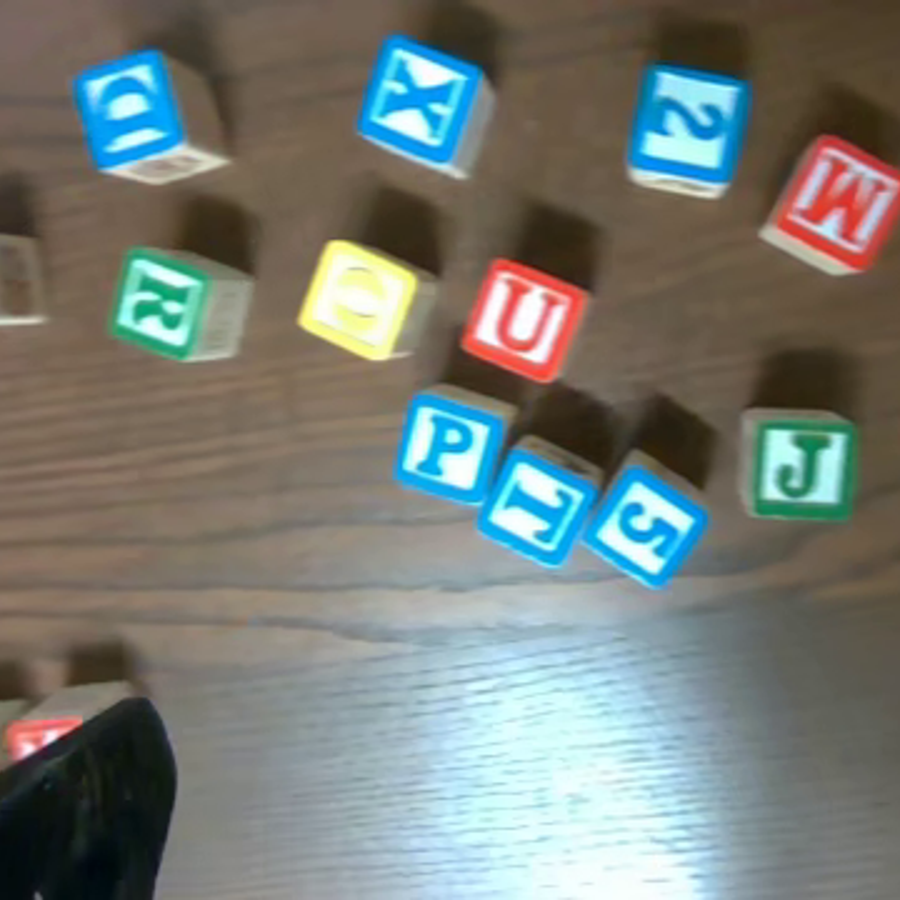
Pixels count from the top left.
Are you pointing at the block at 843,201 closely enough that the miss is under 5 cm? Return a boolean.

False

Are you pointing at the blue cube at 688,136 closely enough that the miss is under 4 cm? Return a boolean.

False

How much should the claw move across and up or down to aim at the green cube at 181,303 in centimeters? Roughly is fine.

Left: 12 cm, then up: 1 cm.

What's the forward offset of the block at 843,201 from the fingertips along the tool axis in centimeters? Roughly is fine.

17 cm.

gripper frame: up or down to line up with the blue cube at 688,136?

Up.

